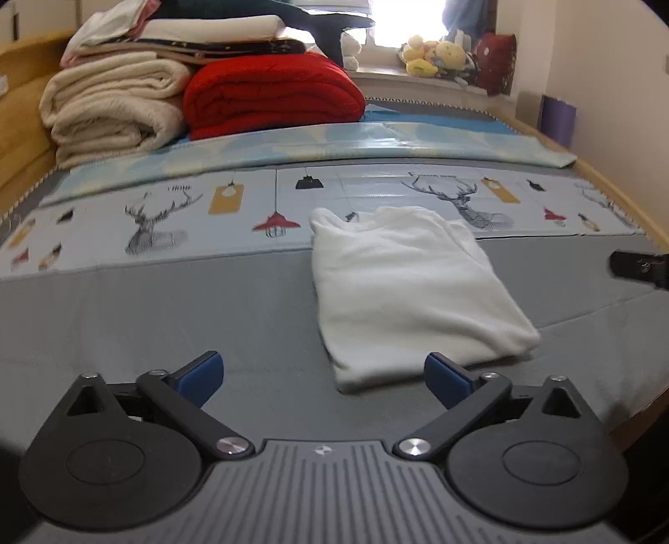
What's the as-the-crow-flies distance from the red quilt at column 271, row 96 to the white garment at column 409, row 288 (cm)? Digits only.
78.0

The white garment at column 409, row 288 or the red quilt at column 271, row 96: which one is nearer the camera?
white garment

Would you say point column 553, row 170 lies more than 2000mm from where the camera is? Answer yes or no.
no

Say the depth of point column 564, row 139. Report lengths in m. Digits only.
1.105

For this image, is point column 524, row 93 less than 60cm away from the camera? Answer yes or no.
no

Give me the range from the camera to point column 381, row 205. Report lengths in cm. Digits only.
56.3

